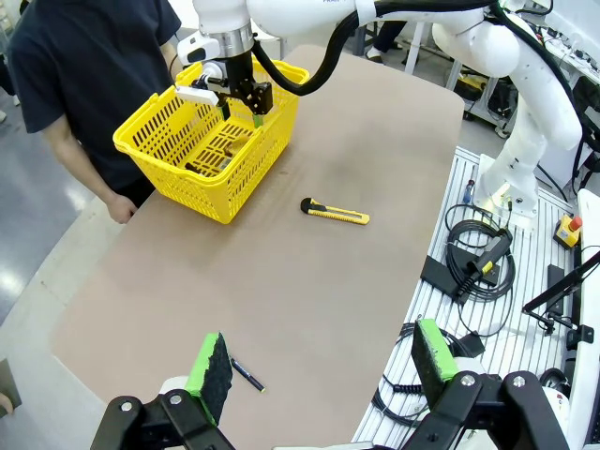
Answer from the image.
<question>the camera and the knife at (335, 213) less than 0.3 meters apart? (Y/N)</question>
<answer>N</answer>
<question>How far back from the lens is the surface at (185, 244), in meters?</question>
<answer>0.656 meters</answer>
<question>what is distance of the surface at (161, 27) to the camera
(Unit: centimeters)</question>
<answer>72.5 centimeters</answer>
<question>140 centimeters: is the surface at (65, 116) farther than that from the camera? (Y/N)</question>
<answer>N</answer>
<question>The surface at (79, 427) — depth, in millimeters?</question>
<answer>1130 millimeters</answer>
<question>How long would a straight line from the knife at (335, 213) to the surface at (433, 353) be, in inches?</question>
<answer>23.3 inches</answer>
